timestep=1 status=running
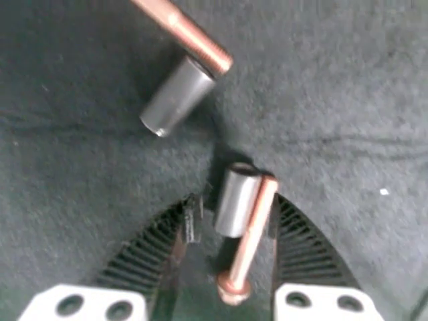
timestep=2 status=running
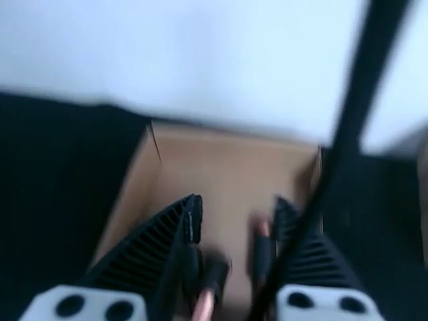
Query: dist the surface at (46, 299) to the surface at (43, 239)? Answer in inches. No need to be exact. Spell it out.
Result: Eight inches
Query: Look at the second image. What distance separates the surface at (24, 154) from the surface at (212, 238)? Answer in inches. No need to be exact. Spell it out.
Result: Eight inches
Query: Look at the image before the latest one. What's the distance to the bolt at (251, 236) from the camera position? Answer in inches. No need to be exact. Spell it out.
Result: Six inches
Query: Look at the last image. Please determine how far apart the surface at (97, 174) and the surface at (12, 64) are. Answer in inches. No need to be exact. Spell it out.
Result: Six inches
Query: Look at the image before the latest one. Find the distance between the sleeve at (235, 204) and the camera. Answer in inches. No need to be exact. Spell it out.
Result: Six inches
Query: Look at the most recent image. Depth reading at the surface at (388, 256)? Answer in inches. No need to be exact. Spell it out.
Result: Nine inches
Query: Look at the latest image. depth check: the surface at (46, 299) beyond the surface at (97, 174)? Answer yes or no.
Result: No
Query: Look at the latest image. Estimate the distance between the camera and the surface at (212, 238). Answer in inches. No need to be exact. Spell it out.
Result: Ten inches
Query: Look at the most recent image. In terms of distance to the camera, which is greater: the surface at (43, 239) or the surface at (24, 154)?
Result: The surface at (24, 154)
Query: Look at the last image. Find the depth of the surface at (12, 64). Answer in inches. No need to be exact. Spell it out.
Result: Thirteen inches
